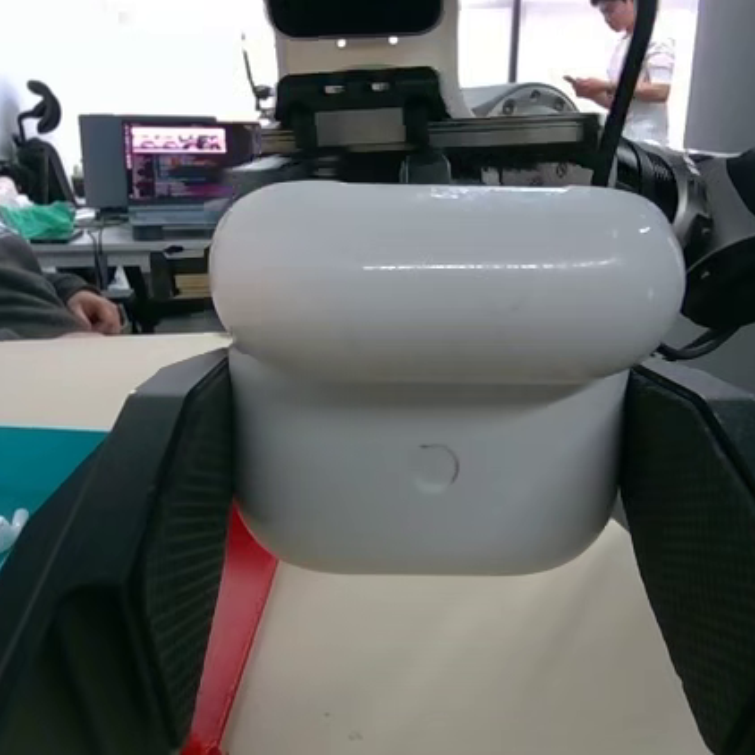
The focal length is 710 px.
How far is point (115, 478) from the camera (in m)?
0.068
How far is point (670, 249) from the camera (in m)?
0.079
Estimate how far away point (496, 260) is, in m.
0.074
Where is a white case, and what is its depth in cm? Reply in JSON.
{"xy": [439, 378], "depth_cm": 7.8}
